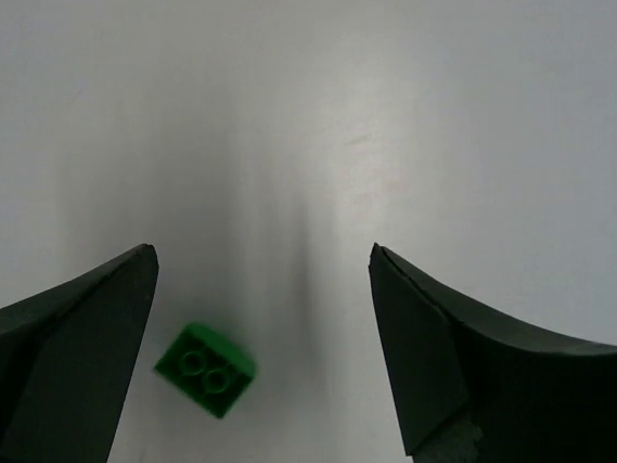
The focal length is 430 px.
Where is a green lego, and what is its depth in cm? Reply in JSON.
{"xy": [204, 364], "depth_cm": 23.2}
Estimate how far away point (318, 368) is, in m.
0.252
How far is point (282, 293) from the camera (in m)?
0.250
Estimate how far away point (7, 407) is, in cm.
7.0
